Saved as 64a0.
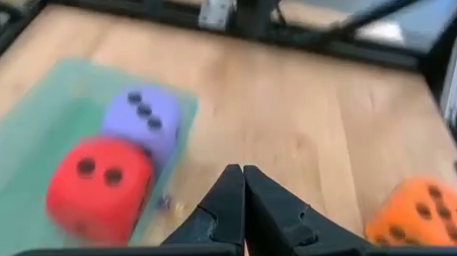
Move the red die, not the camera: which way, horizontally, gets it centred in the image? Right.
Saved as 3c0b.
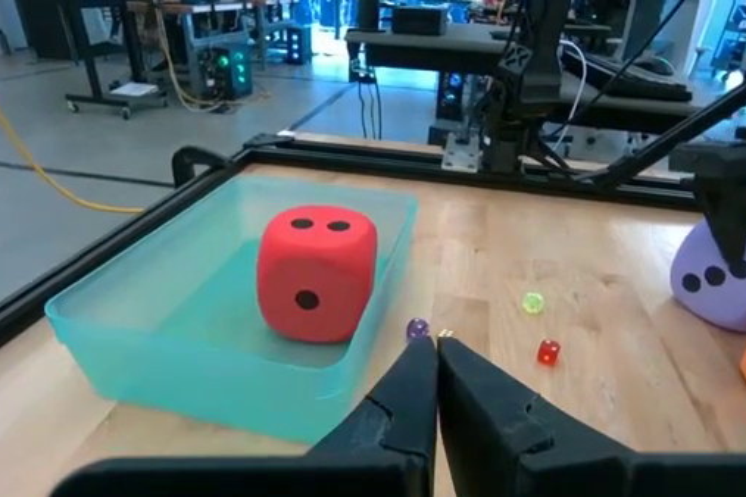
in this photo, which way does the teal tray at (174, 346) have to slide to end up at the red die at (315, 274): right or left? Right.
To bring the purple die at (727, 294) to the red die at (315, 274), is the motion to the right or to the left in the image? Left.
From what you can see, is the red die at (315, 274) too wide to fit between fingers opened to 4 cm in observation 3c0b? Yes.
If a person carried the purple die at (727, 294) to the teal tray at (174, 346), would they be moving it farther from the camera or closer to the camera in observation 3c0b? Closer.
